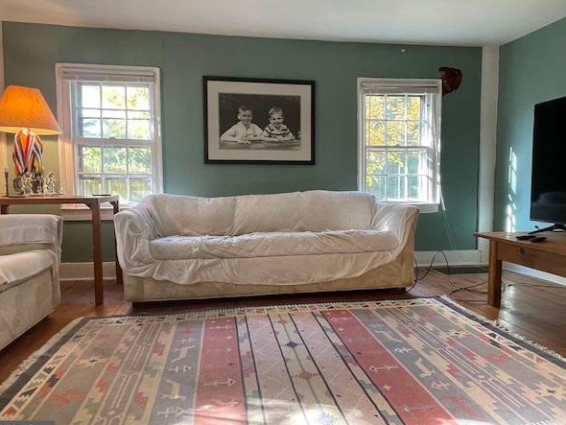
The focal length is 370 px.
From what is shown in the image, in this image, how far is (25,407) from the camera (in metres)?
1.39

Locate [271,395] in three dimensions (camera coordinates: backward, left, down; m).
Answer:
(-1.47, 0.04, 0.72)

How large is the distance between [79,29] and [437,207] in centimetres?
375

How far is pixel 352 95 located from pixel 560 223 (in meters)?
2.09

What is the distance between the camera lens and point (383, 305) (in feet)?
8.38

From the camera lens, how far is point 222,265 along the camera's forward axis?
2.61 metres

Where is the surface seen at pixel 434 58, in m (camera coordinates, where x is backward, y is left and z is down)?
(-3.79, -1.53, -1.56)

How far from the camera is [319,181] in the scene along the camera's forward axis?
3698 millimetres

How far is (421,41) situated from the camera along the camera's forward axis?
145 inches

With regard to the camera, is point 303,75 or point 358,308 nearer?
point 358,308

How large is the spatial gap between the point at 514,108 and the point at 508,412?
3.21m

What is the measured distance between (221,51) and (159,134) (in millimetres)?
961

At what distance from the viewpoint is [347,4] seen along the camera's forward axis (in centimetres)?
289

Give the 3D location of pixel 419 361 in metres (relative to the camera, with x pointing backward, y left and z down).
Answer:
(-1.74, -0.64, 0.70)

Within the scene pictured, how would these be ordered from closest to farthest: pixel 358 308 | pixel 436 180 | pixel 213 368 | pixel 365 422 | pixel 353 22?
pixel 365 422, pixel 213 368, pixel 358 308, pixel 353 22, pixel 436 180

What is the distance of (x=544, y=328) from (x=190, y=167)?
9.70ft

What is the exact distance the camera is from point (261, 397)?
1.46m

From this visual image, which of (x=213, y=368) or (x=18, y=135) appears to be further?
(x=18, y=135)

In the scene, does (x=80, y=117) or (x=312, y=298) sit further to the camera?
(x=80, y=117)

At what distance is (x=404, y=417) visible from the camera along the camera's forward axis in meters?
1.32

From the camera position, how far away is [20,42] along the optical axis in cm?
323

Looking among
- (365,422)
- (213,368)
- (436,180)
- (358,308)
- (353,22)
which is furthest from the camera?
(436,180)

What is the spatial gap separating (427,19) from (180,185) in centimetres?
260
